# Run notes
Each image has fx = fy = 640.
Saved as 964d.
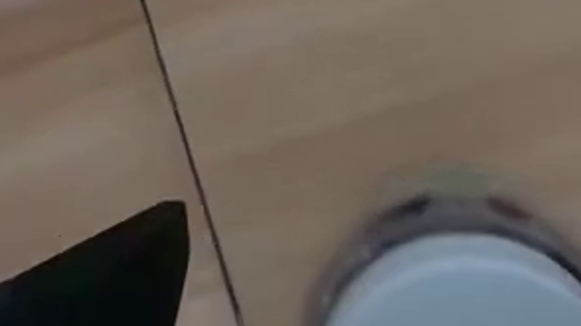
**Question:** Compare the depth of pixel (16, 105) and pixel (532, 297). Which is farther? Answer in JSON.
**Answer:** {"estimate": "pixel (16, 105)"}

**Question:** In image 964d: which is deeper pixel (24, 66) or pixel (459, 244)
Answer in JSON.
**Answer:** {"estimate": "pixel (24, 66)"}

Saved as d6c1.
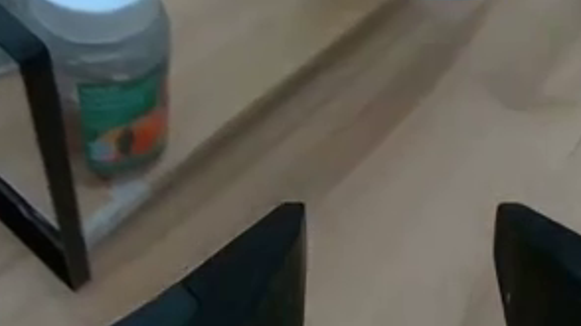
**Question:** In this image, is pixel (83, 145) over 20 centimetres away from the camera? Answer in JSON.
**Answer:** {"estimate": true}

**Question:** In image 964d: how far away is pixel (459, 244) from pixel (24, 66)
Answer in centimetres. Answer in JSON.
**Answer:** {"estimate_cm": 23.9}

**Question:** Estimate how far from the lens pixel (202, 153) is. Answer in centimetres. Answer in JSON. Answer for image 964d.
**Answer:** {"estimate_cm": 22.1}

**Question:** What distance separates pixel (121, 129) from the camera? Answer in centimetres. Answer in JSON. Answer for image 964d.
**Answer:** {"estimate_cm": 27.3}

